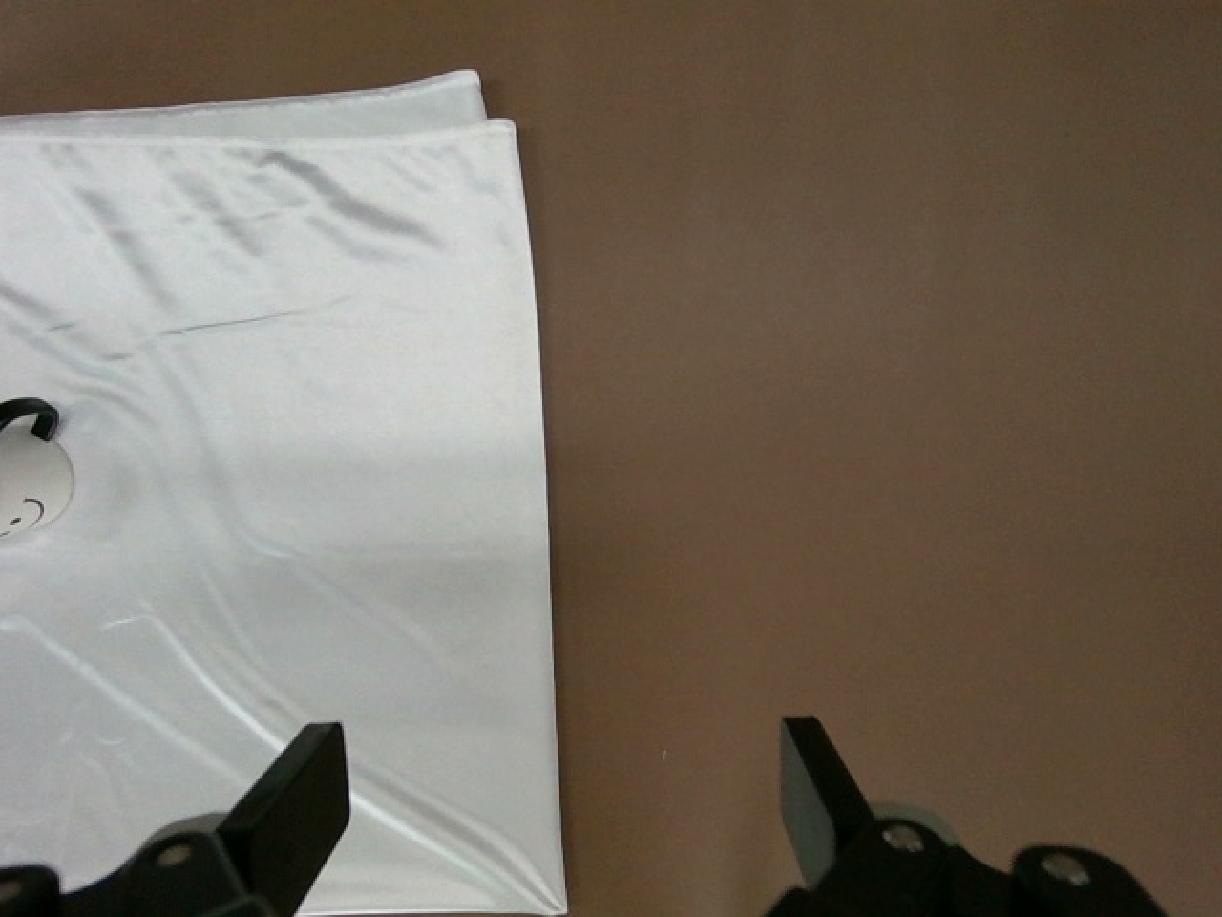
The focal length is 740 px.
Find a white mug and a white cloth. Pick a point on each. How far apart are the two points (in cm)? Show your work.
White mug: at (35, 469), depth: about 57.2 cm
White cloth: at (270, 300), depth: about 59.3 cm
Offset across the image: about 22.1 cm
Depth offset = 59.3 - 57.2 = 2.1 cm
Total distance = sqrt(offset across the image^2 + depth offset^2) = sqrt(22.1^2 + 2.1^2) = 22.2 cm
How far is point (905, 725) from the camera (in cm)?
63.7
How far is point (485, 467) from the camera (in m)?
0.610
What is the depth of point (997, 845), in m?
0.651
